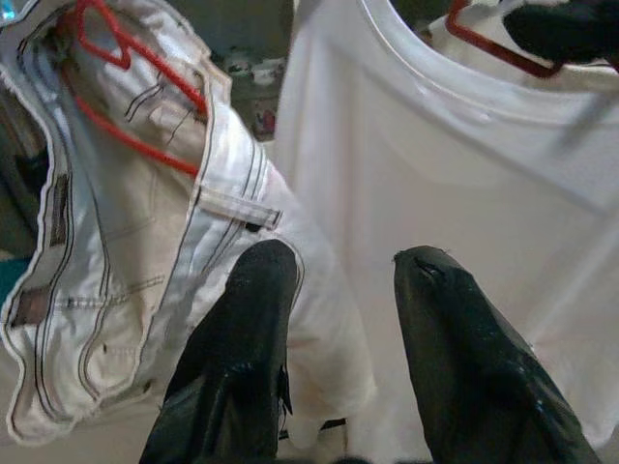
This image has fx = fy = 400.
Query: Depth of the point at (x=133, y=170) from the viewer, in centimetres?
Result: 33.2 cm
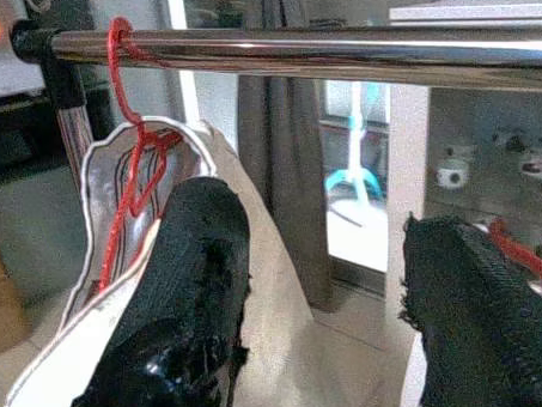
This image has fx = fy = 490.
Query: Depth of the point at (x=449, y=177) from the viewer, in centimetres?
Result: 82.1 cm
